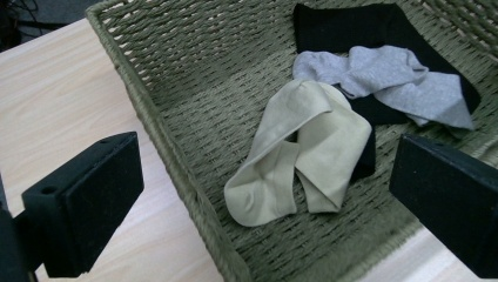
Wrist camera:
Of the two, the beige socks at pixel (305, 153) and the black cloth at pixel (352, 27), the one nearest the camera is the beige socks.
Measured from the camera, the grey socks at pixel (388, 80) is 0.265 metres away.
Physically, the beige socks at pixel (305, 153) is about 0.148 metres in length.
